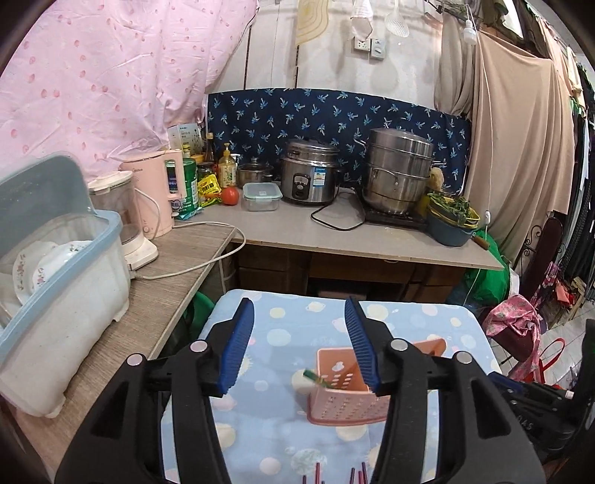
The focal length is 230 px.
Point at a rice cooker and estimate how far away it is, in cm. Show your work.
Location: (311, 180)
Endpoints: (282, 171), (339, 172)
Apparent span = √((339 − 282)² + (172 − 171)²) = 57 px
Physical span ≈ 23.8 cm
Distance from the camera = focal length × physical span / apparent span = 230 × 23.8 / 57 = 96.0 cm
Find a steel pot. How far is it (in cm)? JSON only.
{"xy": [391, 192], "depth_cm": 80.1}
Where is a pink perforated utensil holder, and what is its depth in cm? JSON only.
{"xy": [348, 404], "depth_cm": 22.4}
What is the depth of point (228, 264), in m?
0.857
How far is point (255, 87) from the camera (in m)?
1.034
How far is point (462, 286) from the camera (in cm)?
88.7
